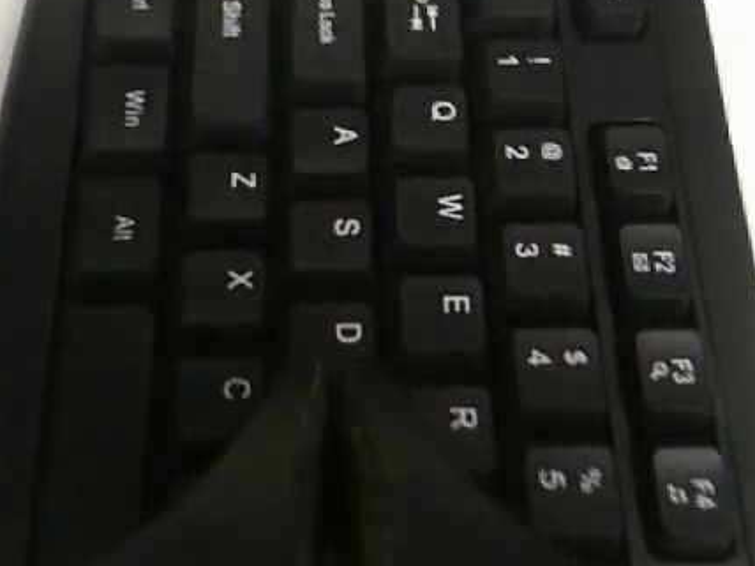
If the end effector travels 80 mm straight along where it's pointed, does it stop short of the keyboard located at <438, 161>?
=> nope
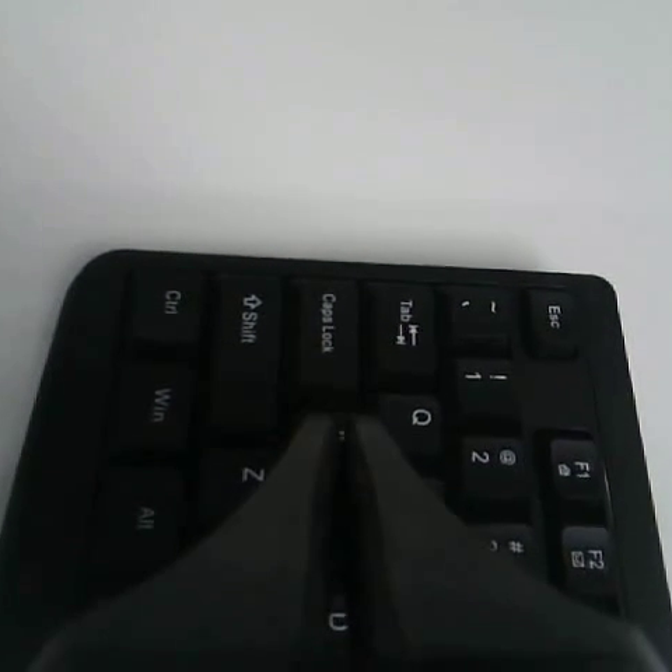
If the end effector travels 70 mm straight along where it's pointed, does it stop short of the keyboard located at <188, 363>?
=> nope
